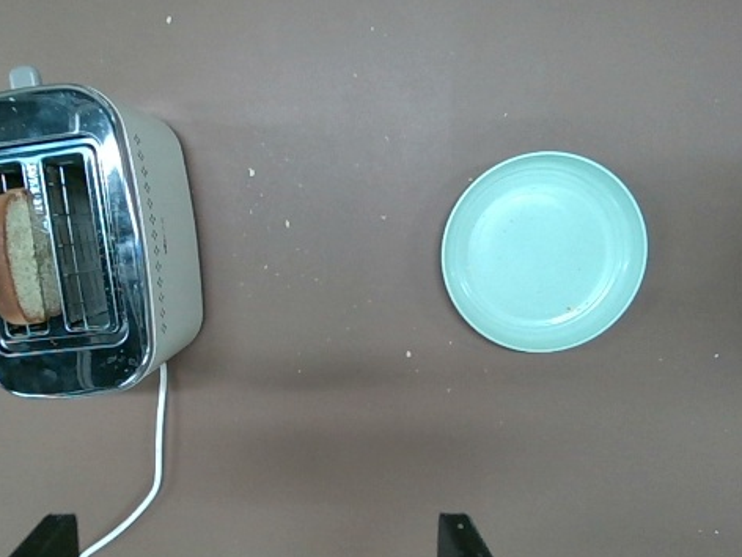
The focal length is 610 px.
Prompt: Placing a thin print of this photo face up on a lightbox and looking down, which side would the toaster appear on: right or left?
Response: left

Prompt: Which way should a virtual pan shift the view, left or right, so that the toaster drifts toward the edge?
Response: right

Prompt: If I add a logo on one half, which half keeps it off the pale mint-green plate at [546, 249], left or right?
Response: left

